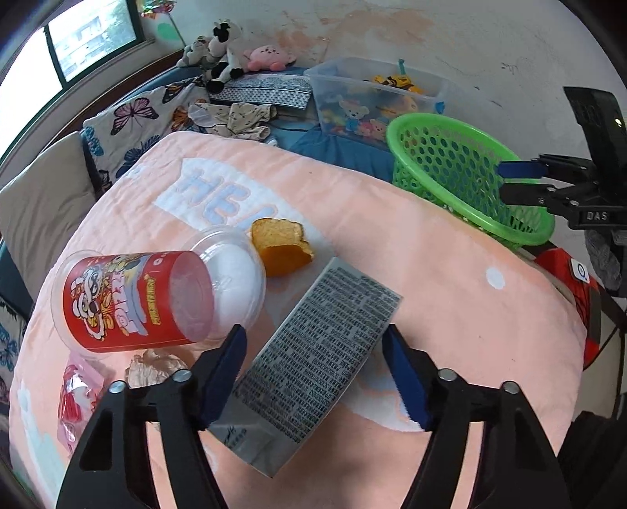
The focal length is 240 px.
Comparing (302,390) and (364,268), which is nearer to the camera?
(302,390)

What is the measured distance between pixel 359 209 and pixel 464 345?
147 millimetres

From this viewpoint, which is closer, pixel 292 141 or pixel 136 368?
pixel 136 368

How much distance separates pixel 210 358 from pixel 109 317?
8.2 cm

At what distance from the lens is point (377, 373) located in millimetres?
148

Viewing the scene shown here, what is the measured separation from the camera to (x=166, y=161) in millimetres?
295

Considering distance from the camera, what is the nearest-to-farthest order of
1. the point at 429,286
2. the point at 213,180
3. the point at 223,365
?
the point at 223,365 < the point at 429,286 < the point at 213,180

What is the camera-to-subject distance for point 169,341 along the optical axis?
11.3cm

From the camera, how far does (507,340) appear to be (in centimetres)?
14.3

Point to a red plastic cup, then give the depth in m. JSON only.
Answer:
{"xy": [149, 298], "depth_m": 0.103}

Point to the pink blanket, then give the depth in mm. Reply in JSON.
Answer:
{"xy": [431, 282], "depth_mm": 174}

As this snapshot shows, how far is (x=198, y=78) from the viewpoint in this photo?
77.4 cm

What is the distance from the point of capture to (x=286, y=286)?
18.4cm

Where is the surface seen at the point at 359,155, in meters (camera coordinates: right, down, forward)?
(0.150, -0.354, 0.702)

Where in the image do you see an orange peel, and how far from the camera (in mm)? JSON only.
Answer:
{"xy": [280, 249], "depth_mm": 171}

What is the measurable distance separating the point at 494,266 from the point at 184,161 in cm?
39.7

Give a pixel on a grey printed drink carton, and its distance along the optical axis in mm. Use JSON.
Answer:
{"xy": [314, 352], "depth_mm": 96}

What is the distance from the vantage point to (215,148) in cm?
29.0

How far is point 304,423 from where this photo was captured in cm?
8.3

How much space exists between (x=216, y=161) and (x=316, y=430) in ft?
1.013

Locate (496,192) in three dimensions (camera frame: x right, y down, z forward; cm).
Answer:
(33.2, -13.5, 32.8)
